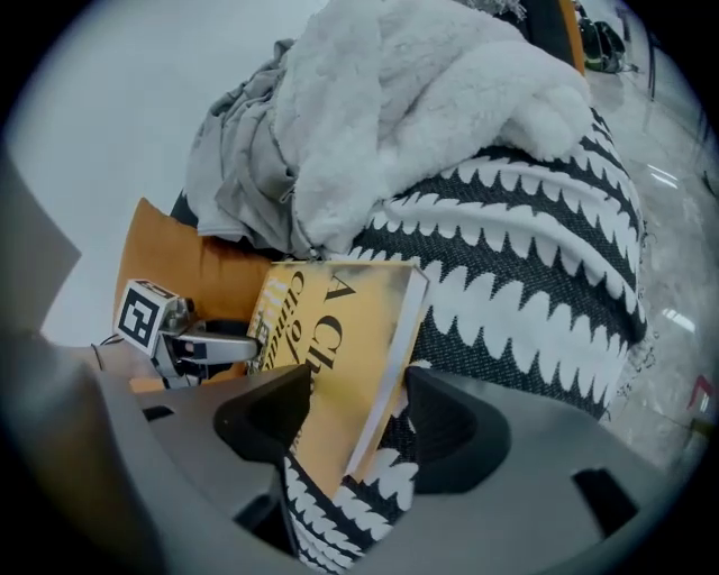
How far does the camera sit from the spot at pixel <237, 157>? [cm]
About 16cm from the camera.

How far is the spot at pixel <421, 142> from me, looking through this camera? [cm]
It's about 11cm away.

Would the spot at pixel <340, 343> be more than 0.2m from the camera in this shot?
No.

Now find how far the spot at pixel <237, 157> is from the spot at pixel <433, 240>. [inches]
Straight line: 10in.

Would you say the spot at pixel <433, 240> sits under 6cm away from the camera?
No.

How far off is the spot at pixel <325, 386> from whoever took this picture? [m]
I'd say 0.10m.

